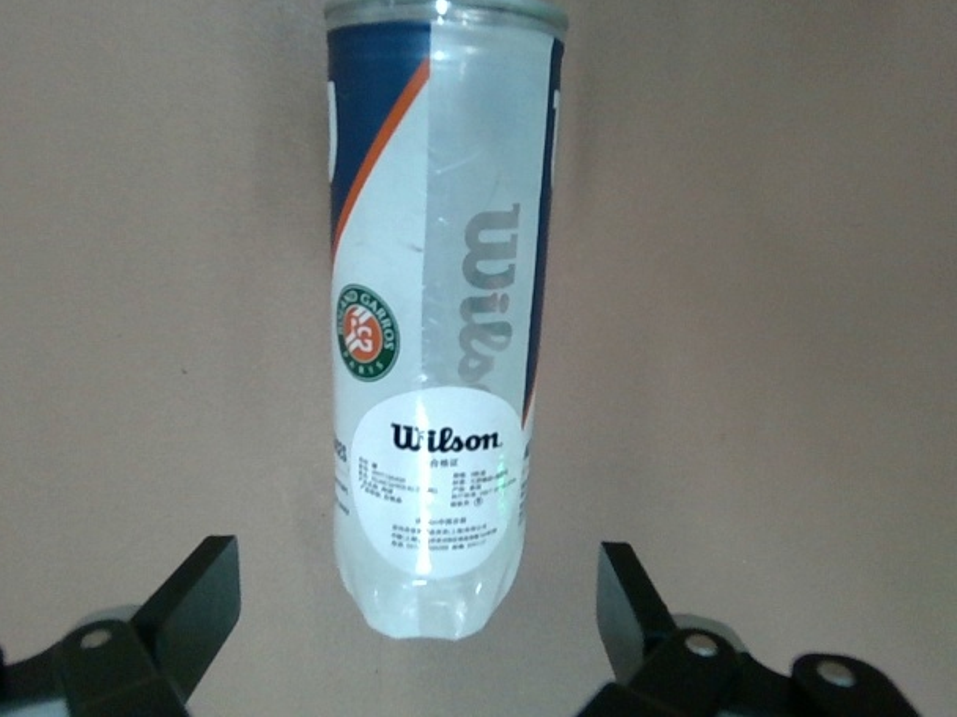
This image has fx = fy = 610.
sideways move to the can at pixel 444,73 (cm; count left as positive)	-0.7
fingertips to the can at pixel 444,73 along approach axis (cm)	0.9
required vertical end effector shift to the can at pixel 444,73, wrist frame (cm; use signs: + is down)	-13.4
